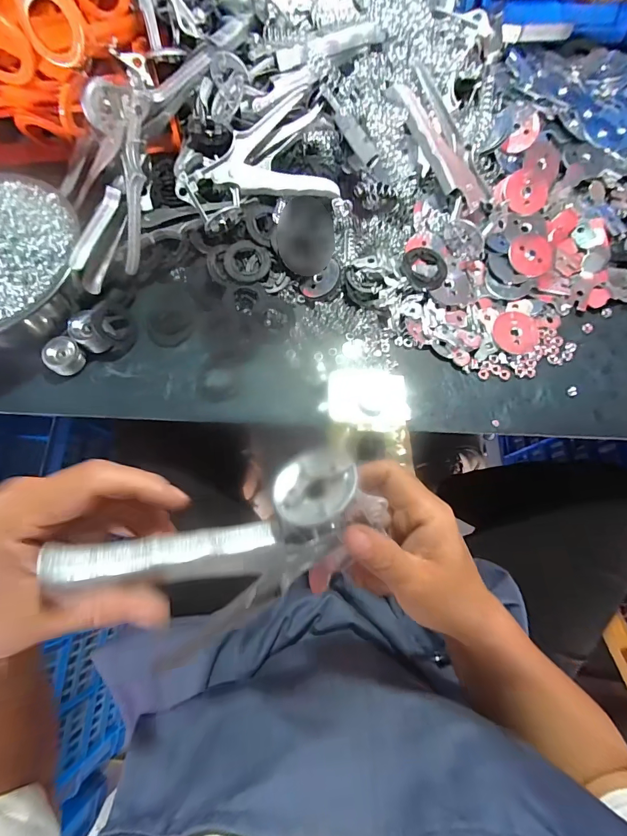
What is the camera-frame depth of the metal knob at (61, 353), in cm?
39.4
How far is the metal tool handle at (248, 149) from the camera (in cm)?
41.4
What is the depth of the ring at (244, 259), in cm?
40.7
